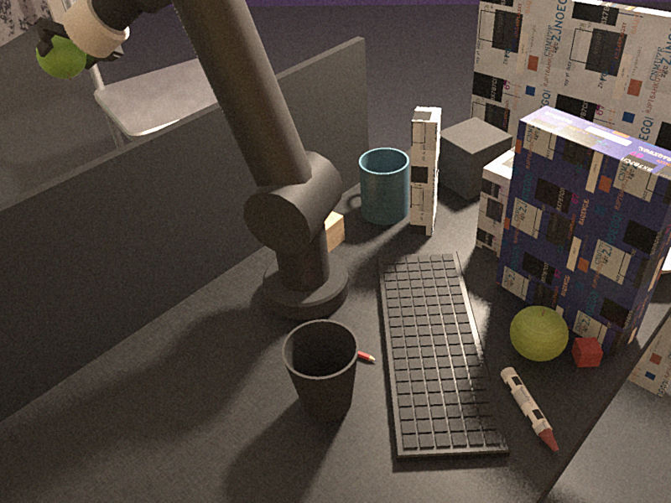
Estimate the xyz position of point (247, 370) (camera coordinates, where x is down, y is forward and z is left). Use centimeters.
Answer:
(16.3, 80.3, 12.2)

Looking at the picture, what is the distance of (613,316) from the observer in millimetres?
745

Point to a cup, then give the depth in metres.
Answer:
[319, 359], 0.754 metres

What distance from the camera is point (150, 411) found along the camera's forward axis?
762mm

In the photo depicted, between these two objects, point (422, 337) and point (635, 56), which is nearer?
point (422, 337)

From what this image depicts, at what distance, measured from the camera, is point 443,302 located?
33.54 inches

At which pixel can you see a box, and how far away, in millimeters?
[586, 225], 713 millimeters

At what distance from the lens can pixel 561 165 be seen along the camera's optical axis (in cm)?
70.3

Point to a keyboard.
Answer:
(436,362)

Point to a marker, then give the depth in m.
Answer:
(529,408), 0.705 m

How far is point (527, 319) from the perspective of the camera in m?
0.753

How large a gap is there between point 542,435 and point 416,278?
29.8 cm

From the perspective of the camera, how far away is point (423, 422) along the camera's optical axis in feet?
2.301

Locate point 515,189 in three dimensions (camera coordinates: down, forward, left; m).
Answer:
(-0.082, 0.780, -0.240)

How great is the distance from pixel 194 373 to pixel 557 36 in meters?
0.921

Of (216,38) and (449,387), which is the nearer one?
(216,38)

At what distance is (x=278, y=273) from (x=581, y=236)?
0.432 m

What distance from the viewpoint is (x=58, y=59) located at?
0.789m

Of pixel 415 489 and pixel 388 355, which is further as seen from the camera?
pixel 388 355

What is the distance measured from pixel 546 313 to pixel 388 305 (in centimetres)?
21.9

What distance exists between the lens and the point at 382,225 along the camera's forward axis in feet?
3.375
